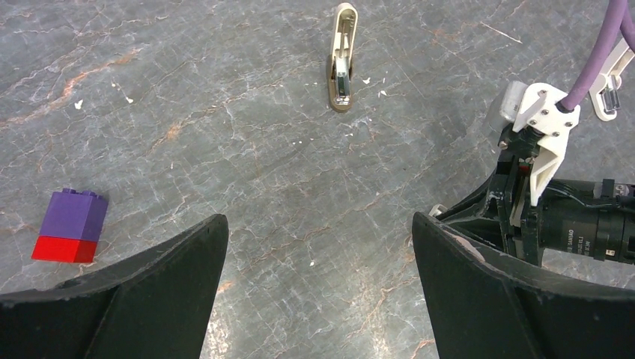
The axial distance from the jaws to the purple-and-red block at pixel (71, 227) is 6.2 cm.
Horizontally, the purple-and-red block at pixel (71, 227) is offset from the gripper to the left.
